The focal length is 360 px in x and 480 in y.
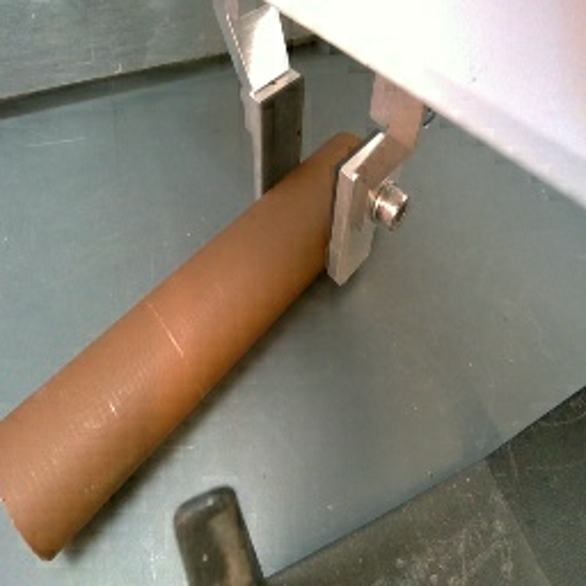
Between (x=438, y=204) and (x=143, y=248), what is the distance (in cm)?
13.5

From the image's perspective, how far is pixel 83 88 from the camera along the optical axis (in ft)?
0.676

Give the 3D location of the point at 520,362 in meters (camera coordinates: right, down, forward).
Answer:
(0.086, 0.018, 0.129)

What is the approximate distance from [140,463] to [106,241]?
0.271ft

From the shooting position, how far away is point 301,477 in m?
0.112

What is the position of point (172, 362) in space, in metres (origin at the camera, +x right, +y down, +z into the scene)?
(-0.034, 0.015, 0.108)

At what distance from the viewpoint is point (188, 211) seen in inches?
6.53

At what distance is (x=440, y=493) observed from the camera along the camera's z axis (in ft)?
0.338

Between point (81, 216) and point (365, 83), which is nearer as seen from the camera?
point (81, 216)

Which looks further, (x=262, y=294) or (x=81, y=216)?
(x=81, y=216)

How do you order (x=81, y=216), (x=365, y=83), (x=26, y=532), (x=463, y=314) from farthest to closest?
(x=365, y=83), (x=81, y=216), (x=463, y=314), (x=26, y=532)

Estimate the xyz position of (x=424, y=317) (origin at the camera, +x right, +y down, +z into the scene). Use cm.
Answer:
(5.4, 0.6, 13.9)

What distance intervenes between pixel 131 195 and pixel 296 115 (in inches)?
3.29

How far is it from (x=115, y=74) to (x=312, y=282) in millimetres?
156

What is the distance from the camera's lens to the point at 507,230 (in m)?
0.160

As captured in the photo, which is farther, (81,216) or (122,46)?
(122,46)

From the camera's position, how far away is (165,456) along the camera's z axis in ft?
0.376

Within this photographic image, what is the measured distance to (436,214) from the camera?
165 mm

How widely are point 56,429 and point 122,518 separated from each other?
0.091ft

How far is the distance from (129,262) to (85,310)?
0.023m

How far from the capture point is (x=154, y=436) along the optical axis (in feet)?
0.350

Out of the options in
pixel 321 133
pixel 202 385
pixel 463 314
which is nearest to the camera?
pixel 202 385

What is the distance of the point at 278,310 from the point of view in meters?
0.129
